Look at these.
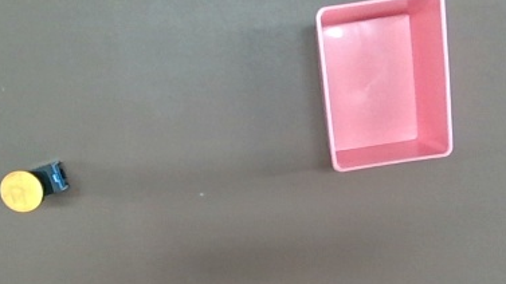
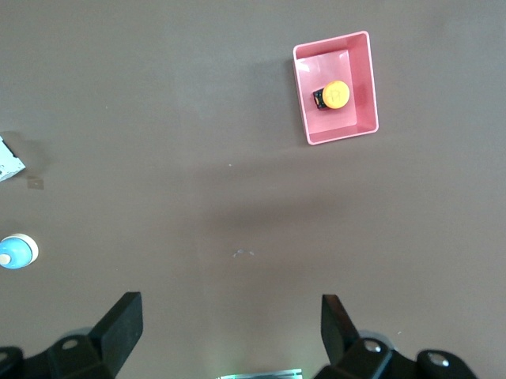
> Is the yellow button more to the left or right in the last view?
Right
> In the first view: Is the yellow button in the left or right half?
Left
